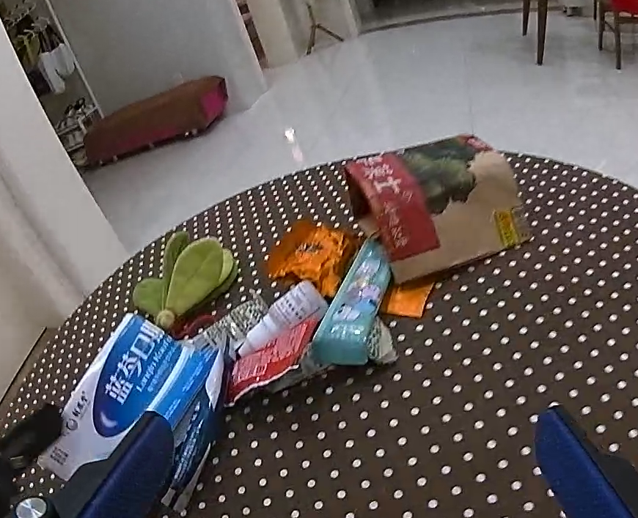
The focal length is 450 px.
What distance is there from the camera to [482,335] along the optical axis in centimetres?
22.3

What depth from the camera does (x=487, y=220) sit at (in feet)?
0.86

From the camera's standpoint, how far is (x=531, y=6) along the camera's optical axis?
3458 millimetres

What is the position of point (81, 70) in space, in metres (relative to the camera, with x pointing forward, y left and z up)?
(3.128, 1.967, 1.559)

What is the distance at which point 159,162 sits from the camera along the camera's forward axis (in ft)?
9.84

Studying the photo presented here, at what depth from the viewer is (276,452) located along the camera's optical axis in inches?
8.44

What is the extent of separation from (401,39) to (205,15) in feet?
5.53

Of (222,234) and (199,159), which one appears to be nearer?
(222,234)

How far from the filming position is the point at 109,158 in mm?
3327

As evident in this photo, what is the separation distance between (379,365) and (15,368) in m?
2.02

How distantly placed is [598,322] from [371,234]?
0.16m

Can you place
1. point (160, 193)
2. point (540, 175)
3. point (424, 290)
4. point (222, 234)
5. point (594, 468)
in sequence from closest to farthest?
point (594, 468), point (424, 290), point (540, 175), point (222, 234), point (160, 193)

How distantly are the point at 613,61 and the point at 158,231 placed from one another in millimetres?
2811

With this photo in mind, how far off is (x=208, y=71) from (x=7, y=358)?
2389mm

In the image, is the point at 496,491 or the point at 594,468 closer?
the point at 594,468

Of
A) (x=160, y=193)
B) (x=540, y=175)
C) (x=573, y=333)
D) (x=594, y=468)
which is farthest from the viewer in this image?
(x=160, y=193)

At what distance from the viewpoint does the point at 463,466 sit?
0.576ft

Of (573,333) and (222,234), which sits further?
(222,234)

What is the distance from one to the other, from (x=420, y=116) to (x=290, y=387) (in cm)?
218.4

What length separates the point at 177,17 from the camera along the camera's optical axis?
9.318 ft

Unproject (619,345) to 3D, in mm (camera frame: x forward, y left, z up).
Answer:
(186, -148, -41)

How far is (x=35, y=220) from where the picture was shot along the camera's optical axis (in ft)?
5.03

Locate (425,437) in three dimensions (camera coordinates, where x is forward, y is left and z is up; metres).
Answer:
(0.193, -0.048, -0.082)
